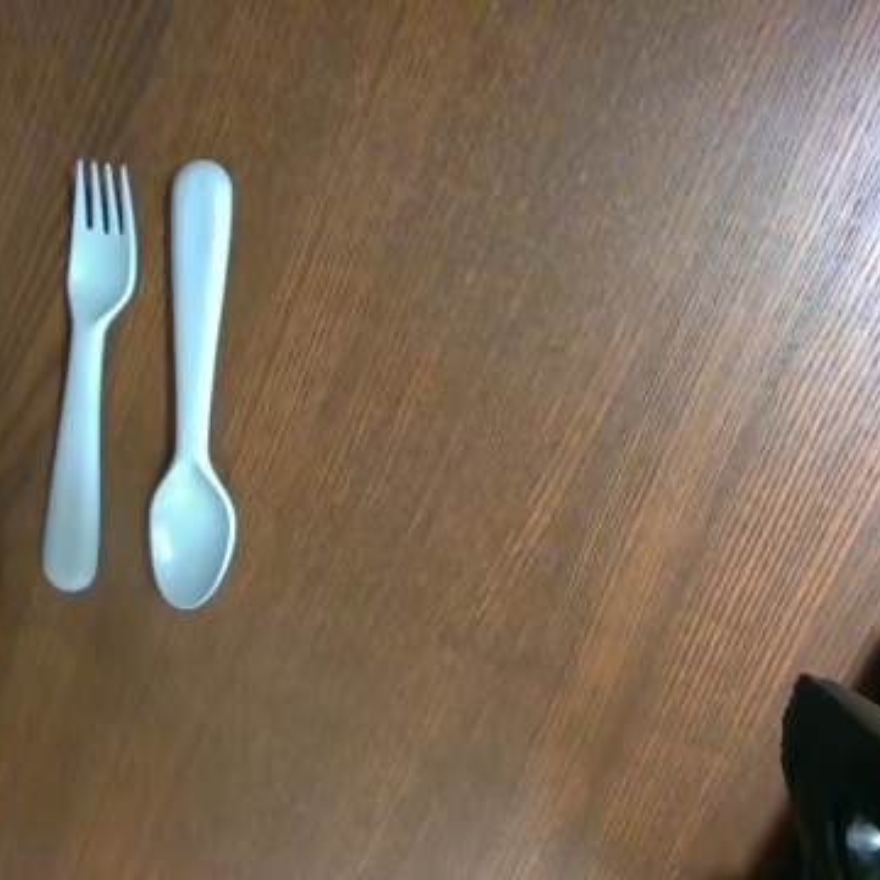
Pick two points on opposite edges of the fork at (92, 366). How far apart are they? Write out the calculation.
True size ≈ 16.1 cm
Edge pixels: (73, 591), (110, 167)
Size in pixels = sqrt((110 - 73)^2 + (591 - 167)^2) = 426 px
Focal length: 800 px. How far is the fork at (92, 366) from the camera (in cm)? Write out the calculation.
Depth = focal length * true size / size in pixels = 800 * 16.1 / 426 = 30.2 cm
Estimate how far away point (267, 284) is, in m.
0.287
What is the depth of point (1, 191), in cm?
29.4
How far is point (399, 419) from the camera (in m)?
0.288
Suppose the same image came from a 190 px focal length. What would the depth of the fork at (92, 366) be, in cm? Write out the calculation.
Depth = focal length * true size / size in pixels = 190 * 16.1 / 426 = 7.2 cm
